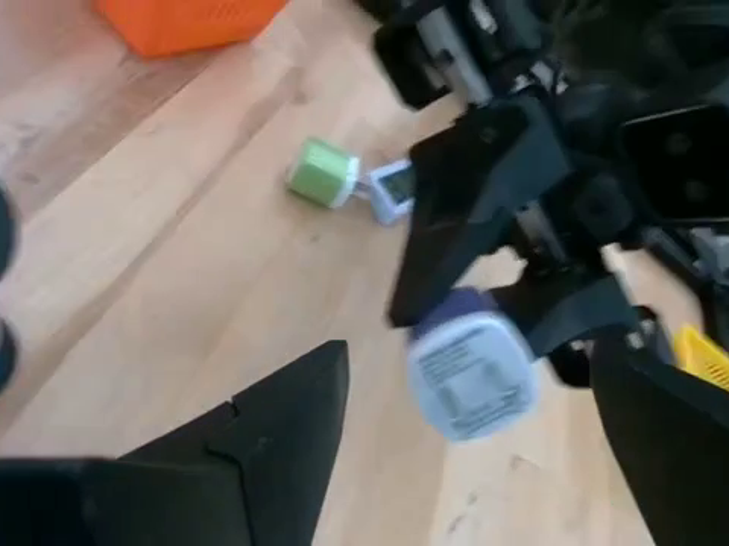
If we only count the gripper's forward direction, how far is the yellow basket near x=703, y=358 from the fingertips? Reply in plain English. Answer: The forward offset of the yellow basket near x=703, y=358 from the gripper's fingertips along the gripper's axis is 27.4 cm.
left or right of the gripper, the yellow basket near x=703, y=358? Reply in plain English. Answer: The lateral correction needed for the yellow basket near x=703, y=358 is to the right.
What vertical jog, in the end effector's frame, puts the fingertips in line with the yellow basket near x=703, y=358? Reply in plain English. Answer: The up/down move of the end effector in its own frame that lines it up with the yellow basket near x=703, y=358 is 16.0 cm down.
